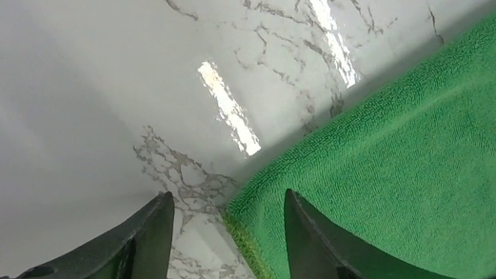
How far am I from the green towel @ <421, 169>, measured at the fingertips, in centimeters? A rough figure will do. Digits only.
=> 12
